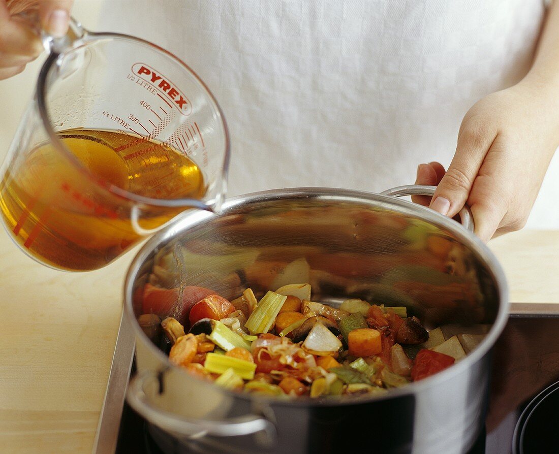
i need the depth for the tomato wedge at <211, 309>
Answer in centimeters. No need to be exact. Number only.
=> 57
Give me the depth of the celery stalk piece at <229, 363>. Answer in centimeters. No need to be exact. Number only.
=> 50
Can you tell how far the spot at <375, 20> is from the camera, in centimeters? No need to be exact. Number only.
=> 70
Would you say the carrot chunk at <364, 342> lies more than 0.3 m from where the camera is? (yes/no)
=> Yes
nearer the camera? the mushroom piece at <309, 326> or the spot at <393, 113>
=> mushroom piece at <309, 326>
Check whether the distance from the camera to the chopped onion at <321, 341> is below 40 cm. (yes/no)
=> No
